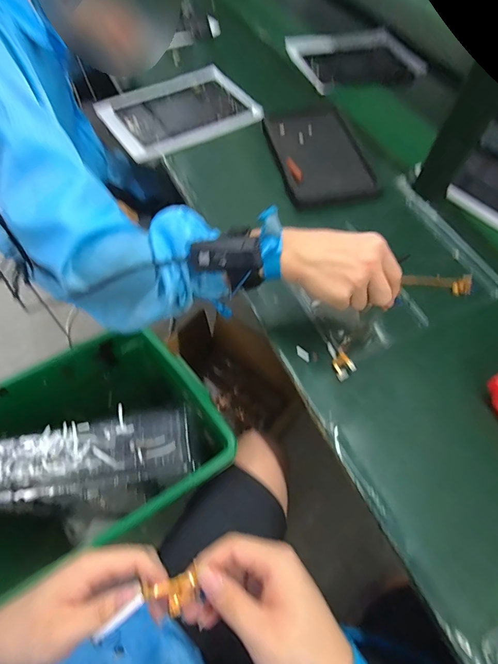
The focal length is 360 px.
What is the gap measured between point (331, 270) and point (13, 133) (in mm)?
360

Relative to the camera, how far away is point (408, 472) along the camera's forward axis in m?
0.395

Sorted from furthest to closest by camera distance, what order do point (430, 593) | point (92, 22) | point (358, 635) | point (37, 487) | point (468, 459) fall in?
point (92, 22), point (37, 487), point (358, 635), point (468, 459), point (430, 593)

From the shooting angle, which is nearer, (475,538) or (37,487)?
(475,538)

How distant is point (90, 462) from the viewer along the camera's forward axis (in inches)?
21.66

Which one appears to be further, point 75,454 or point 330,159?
point 330,159

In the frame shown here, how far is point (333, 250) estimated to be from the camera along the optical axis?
1.232 feet

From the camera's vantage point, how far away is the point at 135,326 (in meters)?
0.429

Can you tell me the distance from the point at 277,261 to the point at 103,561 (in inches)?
12.19

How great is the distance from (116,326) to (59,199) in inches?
6.07

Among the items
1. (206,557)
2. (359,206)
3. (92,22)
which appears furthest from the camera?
(92,22)

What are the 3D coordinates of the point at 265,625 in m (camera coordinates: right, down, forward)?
(0.011, 0.200, 0.243)

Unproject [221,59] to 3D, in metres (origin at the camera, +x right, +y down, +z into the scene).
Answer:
(-0.073, -0.730, 0.953)

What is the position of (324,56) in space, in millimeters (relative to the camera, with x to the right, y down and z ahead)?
(187, -681, 881)

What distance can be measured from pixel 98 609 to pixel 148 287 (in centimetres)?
28.4

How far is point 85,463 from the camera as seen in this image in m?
0.550

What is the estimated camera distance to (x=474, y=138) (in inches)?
20.78

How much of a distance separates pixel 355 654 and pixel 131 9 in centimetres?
113.1

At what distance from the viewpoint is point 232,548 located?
272 millimetres

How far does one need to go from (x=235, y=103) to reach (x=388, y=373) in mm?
629

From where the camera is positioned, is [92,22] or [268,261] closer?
[268,261]

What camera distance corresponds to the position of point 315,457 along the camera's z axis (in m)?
0.970

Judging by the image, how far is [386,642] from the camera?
459mm
